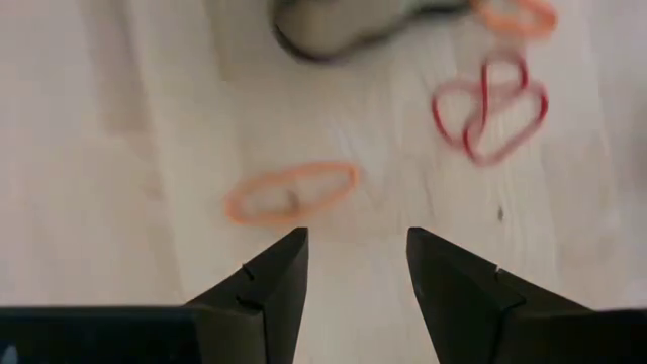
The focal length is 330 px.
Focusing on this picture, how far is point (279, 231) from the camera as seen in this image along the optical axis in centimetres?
19.4

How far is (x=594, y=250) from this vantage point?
212 millimetres

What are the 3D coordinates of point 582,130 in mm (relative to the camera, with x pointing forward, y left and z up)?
(211, -168, 34)

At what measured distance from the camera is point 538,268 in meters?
0.209

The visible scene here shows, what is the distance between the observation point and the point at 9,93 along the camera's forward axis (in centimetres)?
18.1

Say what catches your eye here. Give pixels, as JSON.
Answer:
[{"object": "orange band", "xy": [291, 192]}, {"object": "red band", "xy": [489, 106]}]

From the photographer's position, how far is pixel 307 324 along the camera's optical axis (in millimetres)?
196

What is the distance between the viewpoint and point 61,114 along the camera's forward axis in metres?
0.183

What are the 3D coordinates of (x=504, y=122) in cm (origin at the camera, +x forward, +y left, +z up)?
(20.6, -11.4, 3.9)

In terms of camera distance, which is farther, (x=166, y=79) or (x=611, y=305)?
(x=611, y=305)

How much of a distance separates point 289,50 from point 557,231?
0.204 m

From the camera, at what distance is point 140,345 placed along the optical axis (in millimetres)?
36

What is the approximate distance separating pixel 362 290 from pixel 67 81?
20.9cm

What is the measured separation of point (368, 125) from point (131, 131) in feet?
0.452

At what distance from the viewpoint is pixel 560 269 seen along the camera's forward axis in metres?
0.210

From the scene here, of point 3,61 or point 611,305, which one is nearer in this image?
point 3,61

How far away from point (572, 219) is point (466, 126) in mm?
94
